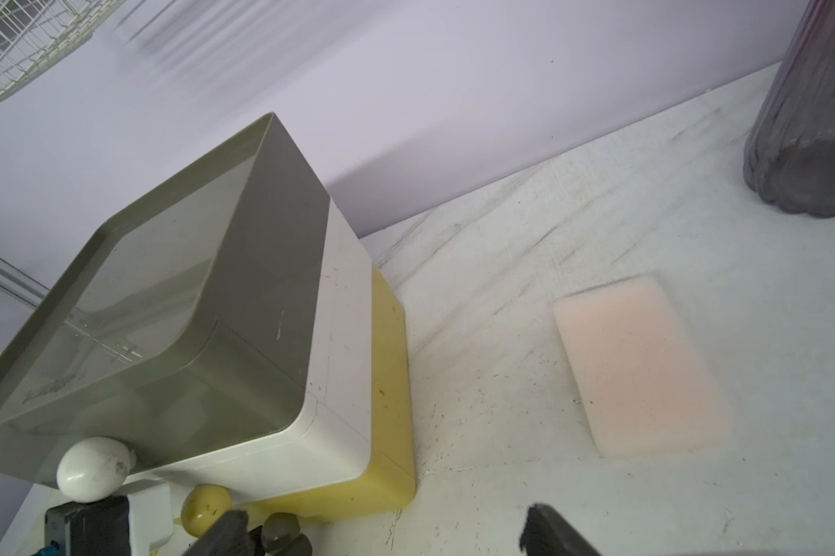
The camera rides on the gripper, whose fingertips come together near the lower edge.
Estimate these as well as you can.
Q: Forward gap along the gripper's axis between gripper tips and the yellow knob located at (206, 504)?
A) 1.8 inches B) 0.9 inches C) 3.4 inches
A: C) 3.4 inches
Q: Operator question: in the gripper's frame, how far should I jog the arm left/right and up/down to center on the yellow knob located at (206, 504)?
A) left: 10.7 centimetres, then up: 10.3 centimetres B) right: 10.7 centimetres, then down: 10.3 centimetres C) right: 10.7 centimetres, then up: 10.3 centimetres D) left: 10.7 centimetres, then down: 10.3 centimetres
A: D) left: 10.7 centimetres, then down: 10.3 centimetres
